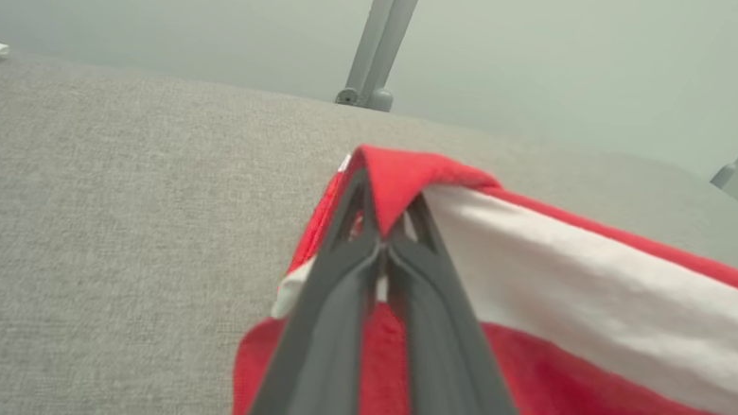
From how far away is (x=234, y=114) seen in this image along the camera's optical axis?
344 mm

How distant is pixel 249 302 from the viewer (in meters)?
0.223

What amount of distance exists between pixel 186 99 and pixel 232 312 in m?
0.199

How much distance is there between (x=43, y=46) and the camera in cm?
57.8

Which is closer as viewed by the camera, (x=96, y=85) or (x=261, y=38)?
(x=96, y=85)

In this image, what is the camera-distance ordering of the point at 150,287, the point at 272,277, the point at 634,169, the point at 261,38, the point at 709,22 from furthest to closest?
the point at 709,22 → the point at 261,38 → the point at 634,169 → the point at 272,277 → the point at 150,287

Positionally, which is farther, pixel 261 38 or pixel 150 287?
pixel 261 38

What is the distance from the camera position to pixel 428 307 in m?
0.073

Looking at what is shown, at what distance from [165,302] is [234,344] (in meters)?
0.036

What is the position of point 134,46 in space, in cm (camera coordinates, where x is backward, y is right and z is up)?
(-61.0, -32.3, 22.1)

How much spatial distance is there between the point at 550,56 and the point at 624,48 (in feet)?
0.510

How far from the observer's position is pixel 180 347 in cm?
19.7

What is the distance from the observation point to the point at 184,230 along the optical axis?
241 millimetres

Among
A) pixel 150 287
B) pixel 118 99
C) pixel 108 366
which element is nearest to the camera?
pixel 108 366

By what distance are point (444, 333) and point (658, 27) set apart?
974 millimetres

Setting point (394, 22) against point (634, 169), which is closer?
point (634, 169)

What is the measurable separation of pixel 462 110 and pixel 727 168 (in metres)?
0.776

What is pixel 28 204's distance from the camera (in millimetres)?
222

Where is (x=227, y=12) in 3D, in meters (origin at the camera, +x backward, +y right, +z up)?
(-0.611, -0.196, 0.269)

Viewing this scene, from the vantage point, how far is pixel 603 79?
0.865 metres

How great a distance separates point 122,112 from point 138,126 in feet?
0.066

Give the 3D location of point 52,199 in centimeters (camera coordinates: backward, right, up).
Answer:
(-22.8, -15.8, 0.4)

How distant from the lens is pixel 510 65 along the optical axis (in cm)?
79.7
